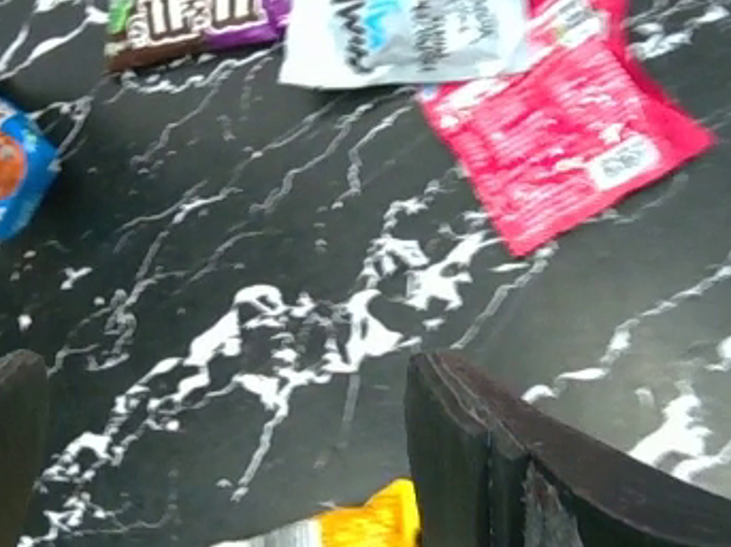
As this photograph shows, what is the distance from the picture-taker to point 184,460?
1.166 ft

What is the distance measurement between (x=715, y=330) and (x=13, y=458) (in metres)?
0.263

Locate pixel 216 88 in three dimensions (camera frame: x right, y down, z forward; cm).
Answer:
(-7.2, -8.9, 39.6)

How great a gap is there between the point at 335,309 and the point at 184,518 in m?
0.109

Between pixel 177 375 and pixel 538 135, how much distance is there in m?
0.182

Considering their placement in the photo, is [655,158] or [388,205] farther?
[388,205]

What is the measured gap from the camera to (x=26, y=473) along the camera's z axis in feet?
0.419

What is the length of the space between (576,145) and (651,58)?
49mm

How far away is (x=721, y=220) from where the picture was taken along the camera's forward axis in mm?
322

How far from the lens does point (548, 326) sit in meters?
0.329

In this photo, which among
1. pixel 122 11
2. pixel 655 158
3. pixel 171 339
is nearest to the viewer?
pixel 655 158

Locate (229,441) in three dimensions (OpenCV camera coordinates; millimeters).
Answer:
(-58, 71, 352)

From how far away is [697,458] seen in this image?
0.305 meters

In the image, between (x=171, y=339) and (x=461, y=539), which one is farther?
(x=171, y=339)

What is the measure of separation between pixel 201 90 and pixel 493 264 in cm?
16.5

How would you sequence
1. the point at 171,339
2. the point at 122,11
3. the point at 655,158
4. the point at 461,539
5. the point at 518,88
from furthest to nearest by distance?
1. the point at 122,11
2. the point at 171,339
3. the point at 518,88
4. the point at 655,158
5. the point at 461,539

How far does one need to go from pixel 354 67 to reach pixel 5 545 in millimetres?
281

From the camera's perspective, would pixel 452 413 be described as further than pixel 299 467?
No

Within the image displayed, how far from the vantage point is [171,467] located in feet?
1.168

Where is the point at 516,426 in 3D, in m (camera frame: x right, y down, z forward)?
(0.018, 0.019, 0.106)

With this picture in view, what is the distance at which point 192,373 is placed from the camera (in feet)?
1.194

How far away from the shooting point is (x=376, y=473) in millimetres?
333

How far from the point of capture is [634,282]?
0.325 meters
